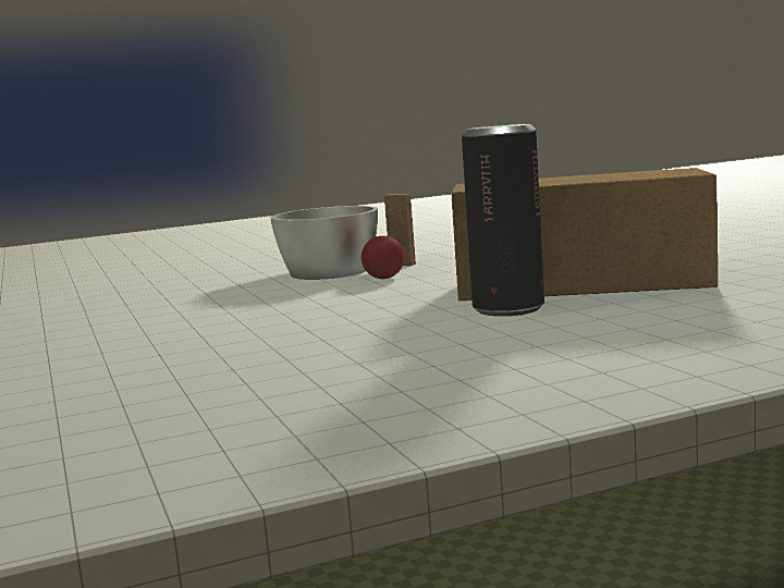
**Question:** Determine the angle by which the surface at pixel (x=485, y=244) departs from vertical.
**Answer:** 0 deg

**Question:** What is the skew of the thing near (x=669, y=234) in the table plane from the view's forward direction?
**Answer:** 83 deg

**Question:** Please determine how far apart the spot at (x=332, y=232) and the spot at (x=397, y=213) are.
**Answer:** 81 millimeters

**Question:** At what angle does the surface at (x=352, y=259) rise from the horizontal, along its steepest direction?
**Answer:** 72 deg

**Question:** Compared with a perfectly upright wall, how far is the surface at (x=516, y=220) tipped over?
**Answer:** 0 deg

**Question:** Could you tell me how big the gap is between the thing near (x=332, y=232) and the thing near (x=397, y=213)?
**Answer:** 8 millimeters

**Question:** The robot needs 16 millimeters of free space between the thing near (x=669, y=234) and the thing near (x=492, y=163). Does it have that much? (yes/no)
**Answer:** No

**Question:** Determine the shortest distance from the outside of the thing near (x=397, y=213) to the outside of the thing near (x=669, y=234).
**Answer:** 118 millimeters

